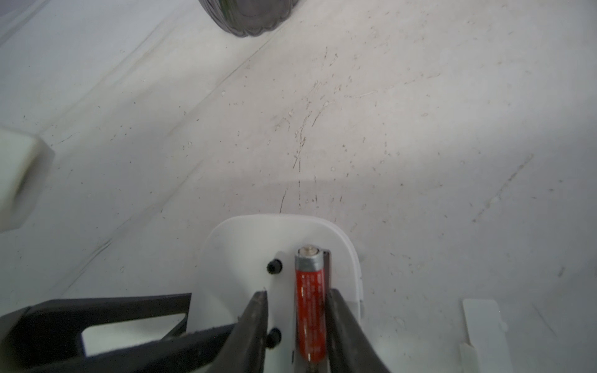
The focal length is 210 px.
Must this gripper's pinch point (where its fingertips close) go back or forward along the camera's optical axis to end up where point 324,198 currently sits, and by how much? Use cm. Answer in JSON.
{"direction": "forward", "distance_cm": 5.6}

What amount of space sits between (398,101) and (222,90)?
154 mm

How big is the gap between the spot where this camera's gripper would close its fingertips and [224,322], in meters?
0.042

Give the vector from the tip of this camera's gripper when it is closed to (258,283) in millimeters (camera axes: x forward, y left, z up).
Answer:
(12, 19, 2)

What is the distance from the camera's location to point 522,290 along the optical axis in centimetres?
11.4

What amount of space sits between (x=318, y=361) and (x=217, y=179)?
135mm

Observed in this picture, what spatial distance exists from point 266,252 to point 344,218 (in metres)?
0.061

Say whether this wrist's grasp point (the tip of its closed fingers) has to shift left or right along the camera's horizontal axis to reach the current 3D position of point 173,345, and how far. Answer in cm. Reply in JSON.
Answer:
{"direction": "left", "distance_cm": 4.5}

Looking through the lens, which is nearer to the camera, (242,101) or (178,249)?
(178,249)

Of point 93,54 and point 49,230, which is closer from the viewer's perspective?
point 49,230

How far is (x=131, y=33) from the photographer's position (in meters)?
0.253

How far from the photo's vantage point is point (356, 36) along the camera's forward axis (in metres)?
0.180

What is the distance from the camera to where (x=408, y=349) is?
0.389 ft

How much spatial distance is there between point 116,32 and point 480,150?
39.9 centimetres

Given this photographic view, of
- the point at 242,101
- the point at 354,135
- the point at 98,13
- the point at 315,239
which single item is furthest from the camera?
the point at 98,13

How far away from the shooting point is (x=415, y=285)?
12.5cm

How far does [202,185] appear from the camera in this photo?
176 mm

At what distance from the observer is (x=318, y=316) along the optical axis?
89mm

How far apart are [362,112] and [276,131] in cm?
6.9

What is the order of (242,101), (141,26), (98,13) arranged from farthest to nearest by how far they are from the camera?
(98,13), (141,26), (242,101)

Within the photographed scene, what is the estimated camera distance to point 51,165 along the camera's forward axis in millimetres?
225

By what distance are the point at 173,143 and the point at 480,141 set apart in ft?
0.794

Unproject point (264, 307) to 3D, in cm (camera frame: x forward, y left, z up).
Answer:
(9.0, 1.3, -5.1)

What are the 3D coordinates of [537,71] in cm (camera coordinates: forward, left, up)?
(14.1, -16.5, 7.0)

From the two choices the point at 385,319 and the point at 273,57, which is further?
the point at 273,57

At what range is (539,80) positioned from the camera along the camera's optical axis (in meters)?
0.139

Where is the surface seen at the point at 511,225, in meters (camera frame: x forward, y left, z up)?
(0.123, -0.127, -0.024)
